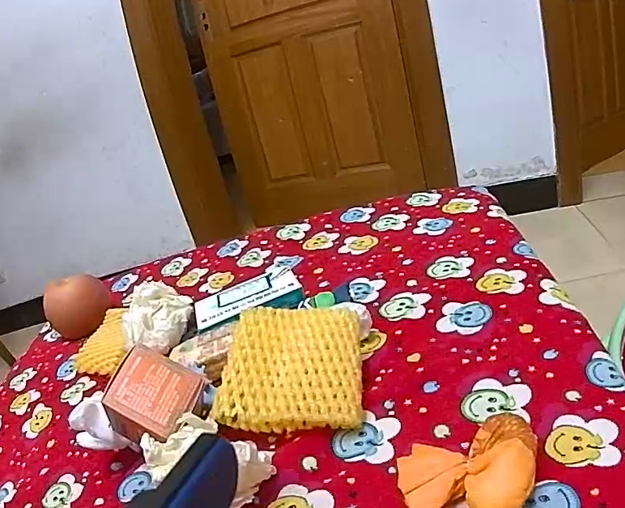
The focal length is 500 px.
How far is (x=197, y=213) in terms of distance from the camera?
1.814 metres

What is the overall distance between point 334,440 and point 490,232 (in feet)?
0.824

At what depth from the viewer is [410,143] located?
1.776 meters

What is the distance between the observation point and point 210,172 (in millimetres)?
1891

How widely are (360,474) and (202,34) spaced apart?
1973 millimetres

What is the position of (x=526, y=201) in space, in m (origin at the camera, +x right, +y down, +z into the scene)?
(0.742, -0.195, 1.625)

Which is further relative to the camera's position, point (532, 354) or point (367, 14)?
point (367, 14)

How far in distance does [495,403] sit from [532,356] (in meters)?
0.043

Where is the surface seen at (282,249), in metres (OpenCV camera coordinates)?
(-0.032, -0.004, 0.516)

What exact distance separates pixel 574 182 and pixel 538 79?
0.405 meters

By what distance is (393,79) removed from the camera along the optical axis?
5.535ft

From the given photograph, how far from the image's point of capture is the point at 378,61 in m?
1.679

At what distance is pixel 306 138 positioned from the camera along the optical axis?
193.2cm

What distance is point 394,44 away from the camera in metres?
1.626

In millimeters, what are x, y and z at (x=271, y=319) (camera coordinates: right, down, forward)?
(-26, 40, 306)

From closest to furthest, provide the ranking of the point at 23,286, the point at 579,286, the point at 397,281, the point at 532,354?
the point at 532,354
the point at 397,281
the point at 579,286
the point at 23,286

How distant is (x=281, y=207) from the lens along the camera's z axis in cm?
210.9

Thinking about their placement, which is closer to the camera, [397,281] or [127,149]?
[397,281]

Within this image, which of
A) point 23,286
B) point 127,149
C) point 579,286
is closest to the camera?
point 579,286

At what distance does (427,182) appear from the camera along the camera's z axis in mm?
1743

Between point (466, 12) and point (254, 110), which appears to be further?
point (254, 110)

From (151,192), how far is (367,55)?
917 millimetres

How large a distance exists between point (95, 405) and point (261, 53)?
5.783 feet
